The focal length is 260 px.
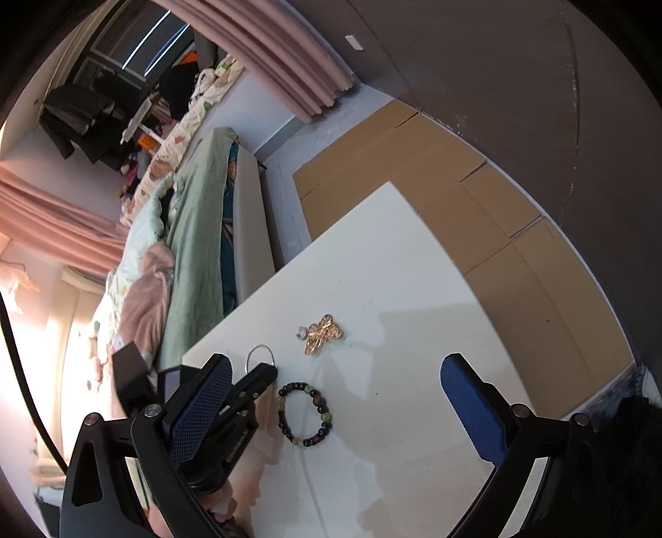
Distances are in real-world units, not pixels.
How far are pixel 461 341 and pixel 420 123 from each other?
1.023 metres

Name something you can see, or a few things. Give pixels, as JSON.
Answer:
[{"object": "beaded bracelet", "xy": [305, 414]}]

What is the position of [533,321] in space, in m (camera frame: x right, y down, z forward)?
(0.456, 0.085, 0.449)

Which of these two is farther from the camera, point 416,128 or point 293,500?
point 416,128

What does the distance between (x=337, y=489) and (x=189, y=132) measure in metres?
1.795

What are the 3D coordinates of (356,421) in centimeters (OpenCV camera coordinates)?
(1.7, 11.0, 18.4)

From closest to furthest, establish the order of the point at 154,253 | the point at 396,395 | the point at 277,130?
the point at 396,395, the point at 154,253, the point at 277,130

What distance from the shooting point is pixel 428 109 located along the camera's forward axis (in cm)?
77.5

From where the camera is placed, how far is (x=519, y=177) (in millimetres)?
526

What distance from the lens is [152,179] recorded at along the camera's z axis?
1.338 metres

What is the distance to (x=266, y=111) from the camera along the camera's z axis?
1297 millimetres

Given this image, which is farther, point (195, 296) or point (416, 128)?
point (416, 128)

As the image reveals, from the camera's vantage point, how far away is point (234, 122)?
50.48 inches

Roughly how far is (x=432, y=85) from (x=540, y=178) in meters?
0.455

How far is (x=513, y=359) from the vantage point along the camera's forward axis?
1.488ft

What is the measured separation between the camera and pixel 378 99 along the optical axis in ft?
3.576

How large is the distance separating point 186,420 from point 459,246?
2.270 ft

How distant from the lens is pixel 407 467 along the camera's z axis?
14.5 cm
